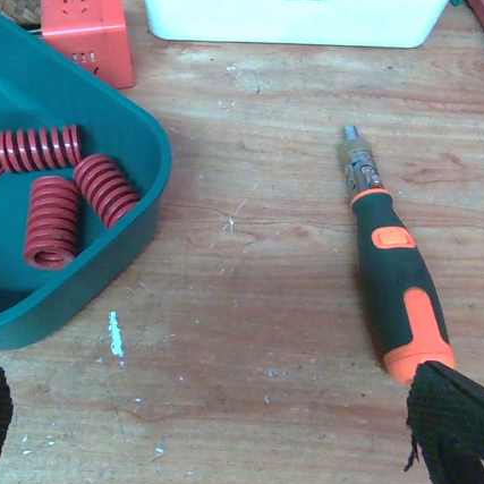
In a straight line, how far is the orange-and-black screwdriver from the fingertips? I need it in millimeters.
About 178 millimeters straight-line.
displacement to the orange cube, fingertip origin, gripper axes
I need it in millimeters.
89 millimeters to the left, 62 millimeters up and 267 millimeters forward from the fingertips.
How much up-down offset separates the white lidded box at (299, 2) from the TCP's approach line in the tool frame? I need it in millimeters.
Roughly 79 millimeters up.
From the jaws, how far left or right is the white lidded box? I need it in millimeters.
About 70 millimeters to the right.
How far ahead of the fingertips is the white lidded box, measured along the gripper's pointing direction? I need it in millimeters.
Around 332 millimeters forward.
